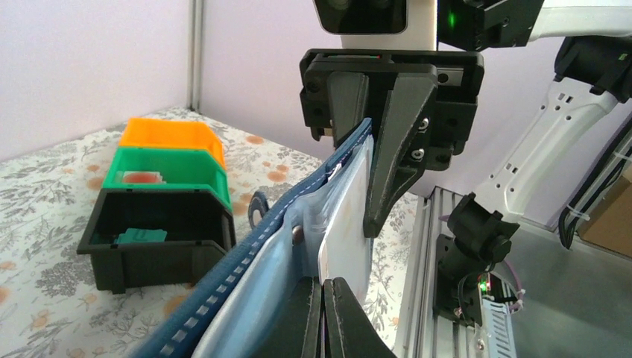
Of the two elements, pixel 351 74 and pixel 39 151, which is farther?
pixel 39 151

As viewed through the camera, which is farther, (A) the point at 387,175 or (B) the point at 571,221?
(B) the point at 571,221

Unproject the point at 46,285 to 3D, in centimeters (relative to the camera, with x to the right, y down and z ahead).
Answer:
(-32.7, 12.9, 38.5)

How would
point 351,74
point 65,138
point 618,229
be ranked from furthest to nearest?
point 618,229
point 65,138
point 351,74

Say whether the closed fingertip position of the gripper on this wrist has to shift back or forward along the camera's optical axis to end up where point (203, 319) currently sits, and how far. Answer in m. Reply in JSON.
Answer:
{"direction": "back", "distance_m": 0.030}

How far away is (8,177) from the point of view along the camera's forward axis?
523mm

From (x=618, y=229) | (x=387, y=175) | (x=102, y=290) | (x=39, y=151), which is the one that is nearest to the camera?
(x=387, y=175)

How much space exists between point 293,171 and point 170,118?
1.195ft

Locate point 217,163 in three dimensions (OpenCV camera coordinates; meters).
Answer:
(-0.183, -0.026, 0.588)

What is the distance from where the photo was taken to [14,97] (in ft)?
1.756

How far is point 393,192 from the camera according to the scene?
0.169 metres

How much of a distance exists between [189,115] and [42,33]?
0.364 meters

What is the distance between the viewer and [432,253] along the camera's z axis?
601mm

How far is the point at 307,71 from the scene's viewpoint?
0.180 metres

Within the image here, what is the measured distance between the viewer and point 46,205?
49.0cm

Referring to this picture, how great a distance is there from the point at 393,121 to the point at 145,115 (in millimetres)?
824

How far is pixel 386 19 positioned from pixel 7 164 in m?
0.692

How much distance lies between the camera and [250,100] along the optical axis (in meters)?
0.894

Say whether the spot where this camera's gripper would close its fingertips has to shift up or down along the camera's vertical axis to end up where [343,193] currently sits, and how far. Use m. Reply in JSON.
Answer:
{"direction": "up", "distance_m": 0.029}

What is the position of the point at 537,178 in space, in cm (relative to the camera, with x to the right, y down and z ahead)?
(29.3, 0.1, 42.5)

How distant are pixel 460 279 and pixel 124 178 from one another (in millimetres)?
565

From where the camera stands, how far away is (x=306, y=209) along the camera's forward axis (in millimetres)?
97

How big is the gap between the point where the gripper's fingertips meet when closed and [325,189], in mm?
33

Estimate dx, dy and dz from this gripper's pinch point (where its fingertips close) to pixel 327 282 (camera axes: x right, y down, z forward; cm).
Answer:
(0.1, -0.7, -1.0)

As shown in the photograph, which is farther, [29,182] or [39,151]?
[39,151]

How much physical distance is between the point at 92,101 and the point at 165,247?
48.0cm

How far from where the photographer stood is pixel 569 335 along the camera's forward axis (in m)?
0.498
